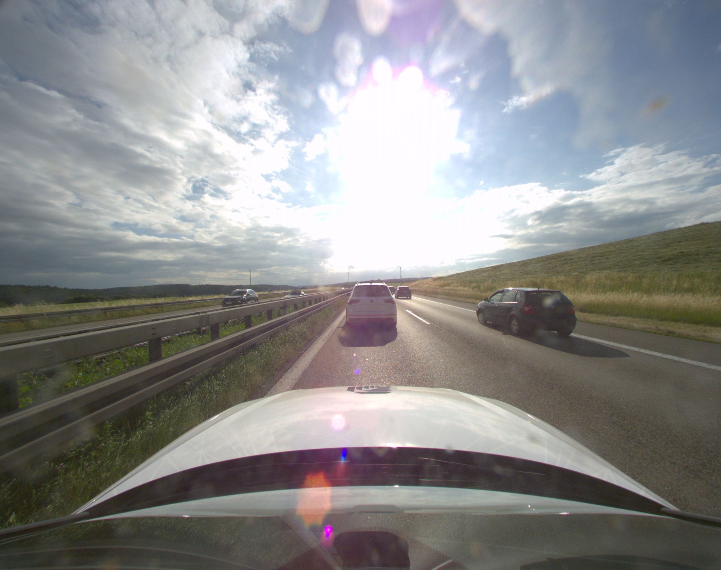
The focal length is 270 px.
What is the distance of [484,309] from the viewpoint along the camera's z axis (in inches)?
416

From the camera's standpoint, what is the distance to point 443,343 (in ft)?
22.8

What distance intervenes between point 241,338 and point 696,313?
51.8 feet

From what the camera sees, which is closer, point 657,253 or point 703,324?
point 703,324

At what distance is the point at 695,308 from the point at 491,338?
9.80 m

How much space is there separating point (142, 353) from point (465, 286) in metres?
57.1

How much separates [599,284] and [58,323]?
40.5 metres

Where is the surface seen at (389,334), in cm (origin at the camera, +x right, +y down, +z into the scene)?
(73, 158, 842)

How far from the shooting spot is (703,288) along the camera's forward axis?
56.0 ft

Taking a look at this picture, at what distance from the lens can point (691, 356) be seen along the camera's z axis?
18.5ft

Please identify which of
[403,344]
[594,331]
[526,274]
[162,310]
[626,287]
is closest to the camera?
[403,344]

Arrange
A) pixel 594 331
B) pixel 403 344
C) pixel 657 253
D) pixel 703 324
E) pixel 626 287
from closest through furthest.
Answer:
pixel 403 344 → pixel 594 331 → pixel 703 324 → pixel 626 287 → pixel 657 253

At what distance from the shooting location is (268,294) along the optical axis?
44556 mm

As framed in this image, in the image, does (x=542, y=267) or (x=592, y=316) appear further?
(x=542, y=267)

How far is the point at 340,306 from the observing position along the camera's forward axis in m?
17.7

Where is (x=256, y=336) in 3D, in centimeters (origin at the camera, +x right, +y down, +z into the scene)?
(-223, 107, 555)

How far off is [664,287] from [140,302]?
40.0 meters

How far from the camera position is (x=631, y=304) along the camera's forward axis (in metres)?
13.3

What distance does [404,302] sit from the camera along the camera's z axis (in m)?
23.5

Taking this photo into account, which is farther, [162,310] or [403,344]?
[162,310]

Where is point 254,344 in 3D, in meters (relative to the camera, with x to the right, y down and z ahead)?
(-2.25, 1.22, 5.46)

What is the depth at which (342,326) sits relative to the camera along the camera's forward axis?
10.2 metres

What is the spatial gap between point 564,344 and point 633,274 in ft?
115
